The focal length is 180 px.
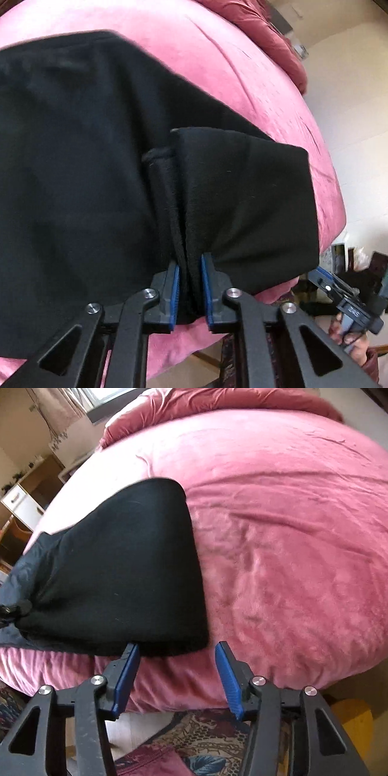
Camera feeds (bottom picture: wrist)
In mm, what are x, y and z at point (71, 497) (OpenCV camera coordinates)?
(-369, -274, 430)

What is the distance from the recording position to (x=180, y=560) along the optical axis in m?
0.15

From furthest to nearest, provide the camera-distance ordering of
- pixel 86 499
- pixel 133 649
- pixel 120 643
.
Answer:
pixel 86 499, pixel 120 643, pixel 133 649

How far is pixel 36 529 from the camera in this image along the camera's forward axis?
17.89 inches

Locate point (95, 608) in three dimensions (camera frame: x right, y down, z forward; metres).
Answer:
(-0.083, 0.022, 0.138)

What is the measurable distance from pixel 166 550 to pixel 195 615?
0.06 meters

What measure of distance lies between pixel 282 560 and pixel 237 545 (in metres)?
0.04

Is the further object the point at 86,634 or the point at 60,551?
the point at 60,551

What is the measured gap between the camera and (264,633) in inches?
5.11

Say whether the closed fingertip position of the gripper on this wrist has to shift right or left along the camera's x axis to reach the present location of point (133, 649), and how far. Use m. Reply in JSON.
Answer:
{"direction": "left", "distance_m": 0.025}

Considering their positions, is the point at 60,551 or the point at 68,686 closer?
the point at 68,686

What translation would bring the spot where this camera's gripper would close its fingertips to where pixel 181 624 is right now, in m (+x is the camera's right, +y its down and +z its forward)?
(0.001, -0.016, 0.002)

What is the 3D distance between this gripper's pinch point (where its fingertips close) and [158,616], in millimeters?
27

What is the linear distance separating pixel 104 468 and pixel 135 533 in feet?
1.66

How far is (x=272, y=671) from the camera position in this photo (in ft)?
0.38

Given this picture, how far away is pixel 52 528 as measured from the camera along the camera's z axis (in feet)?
1.17

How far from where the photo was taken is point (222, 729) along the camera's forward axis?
0.391 feet

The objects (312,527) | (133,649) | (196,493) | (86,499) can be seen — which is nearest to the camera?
(133,649)

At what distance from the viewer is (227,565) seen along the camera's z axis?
0.16 m

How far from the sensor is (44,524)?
425mm

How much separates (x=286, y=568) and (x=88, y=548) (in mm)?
196

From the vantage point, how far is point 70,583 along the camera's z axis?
15.6 centimetres

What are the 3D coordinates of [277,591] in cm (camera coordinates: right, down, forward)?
(7.0, 0.7, 14.1)

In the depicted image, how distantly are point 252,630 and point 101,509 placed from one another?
19.3 centimetres

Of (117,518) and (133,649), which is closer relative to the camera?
(133,649)

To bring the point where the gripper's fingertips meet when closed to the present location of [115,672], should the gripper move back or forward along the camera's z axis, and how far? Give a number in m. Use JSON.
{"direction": "back", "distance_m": 0.050}

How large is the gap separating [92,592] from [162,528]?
8.4 centimetres
